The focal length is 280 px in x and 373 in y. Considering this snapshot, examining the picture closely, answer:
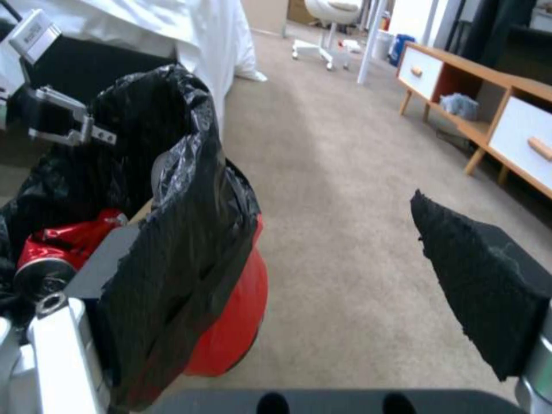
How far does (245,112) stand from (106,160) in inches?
47.25

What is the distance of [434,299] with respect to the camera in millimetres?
769

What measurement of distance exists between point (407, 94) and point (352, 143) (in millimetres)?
841

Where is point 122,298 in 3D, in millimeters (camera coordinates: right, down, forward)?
(-44, 19, 79)

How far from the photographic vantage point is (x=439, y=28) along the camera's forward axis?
3216 mm

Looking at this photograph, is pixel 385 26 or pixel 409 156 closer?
pixel 409 156

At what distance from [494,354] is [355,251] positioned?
0.792 m

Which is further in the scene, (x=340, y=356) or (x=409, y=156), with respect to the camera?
(x=409, y=156)

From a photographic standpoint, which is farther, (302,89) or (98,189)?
(302,89)

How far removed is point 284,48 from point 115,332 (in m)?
3.271

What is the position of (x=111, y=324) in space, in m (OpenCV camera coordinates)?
(-0.043, 0.023, 0.073)

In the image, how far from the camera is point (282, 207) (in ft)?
3.102

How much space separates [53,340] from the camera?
2.46 inches

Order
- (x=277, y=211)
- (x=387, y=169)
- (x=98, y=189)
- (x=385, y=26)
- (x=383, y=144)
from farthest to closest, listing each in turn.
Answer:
(x=385, y=26)
(x=383, y=144)
(x=387, y=169)
(x=277, y=211)
(x=98, y=189)

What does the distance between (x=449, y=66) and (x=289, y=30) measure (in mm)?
2840

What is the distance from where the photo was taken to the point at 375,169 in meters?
1.290

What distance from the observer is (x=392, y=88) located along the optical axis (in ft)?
8.664

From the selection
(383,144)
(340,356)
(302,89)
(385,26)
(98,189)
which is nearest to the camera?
(98,189)

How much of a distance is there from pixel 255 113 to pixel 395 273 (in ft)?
3.246

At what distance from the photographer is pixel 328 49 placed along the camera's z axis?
320.4 cm

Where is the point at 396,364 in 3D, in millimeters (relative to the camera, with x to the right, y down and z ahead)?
(259, 253, 606)

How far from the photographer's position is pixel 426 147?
1.643 meters

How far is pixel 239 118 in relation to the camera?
1.421 meters
